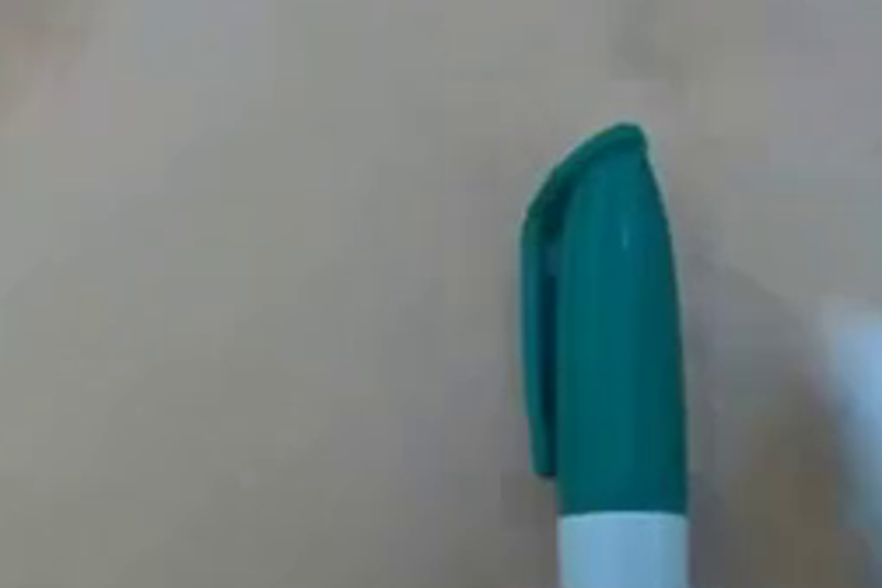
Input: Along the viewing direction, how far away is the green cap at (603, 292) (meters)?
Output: Looking through the camera, the green cap at (603, 292) is about 0.101 meters away.
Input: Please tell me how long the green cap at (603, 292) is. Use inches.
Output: The longest side of the green cap at (603, 292) is approximately 1.4 inches.
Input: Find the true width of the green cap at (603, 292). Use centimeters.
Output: The true width of the green cap at (603, 292) is 1.5 centimeters.
